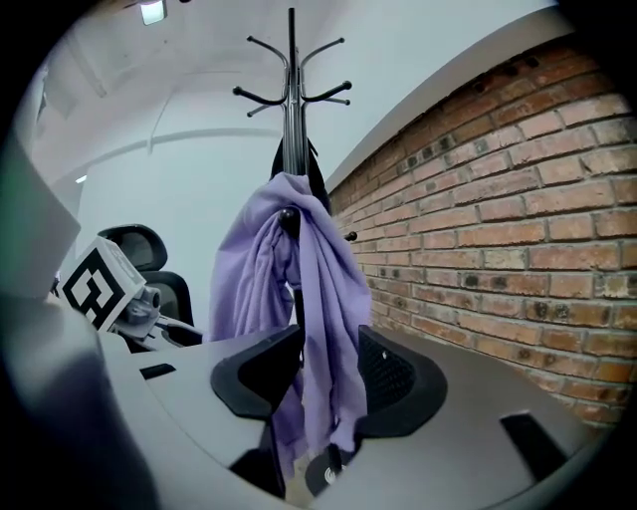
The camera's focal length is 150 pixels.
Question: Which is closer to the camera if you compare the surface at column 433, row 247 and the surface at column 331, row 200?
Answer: surface at column 433, row 247

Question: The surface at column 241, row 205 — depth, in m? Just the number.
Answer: 1.02

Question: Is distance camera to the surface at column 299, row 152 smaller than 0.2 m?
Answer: no

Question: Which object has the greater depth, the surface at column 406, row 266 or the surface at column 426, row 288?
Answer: surface at column 406, row 266

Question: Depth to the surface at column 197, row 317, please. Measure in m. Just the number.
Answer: 0.88

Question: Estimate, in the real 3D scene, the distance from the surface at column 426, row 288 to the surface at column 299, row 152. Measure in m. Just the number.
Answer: 0.54

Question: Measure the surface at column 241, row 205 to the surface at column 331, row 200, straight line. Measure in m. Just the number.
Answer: 0.69

